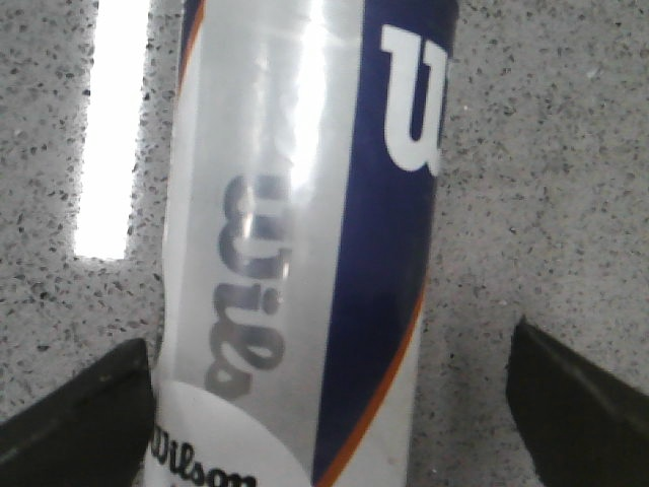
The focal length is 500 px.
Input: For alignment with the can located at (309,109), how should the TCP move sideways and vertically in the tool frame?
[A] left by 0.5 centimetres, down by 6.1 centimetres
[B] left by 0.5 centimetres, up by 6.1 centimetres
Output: B
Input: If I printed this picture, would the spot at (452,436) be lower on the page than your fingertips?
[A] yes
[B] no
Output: A
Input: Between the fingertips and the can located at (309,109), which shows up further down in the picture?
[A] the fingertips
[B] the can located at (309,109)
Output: A
